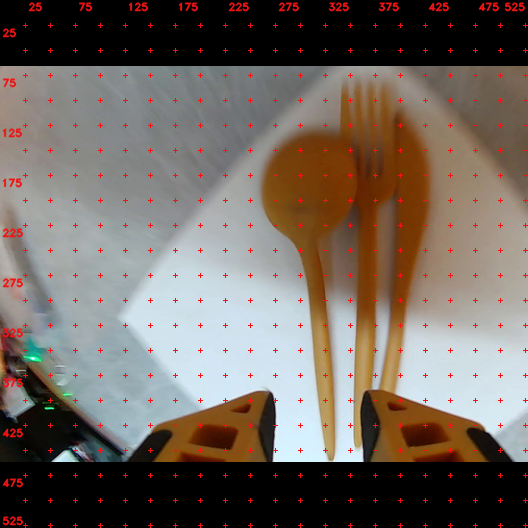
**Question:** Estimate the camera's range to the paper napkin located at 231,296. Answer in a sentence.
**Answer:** That's 15.1 centimeters.

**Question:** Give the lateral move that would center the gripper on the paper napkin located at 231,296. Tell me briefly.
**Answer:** 4.0 centimeters left, more or less.

